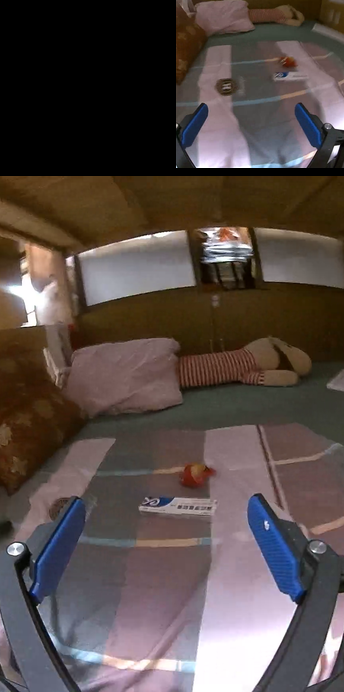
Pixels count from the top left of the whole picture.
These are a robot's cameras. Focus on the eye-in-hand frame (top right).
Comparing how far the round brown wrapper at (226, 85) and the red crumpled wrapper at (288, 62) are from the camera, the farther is the red crumpled wrapper.
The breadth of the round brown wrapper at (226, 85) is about 7.9 cm.
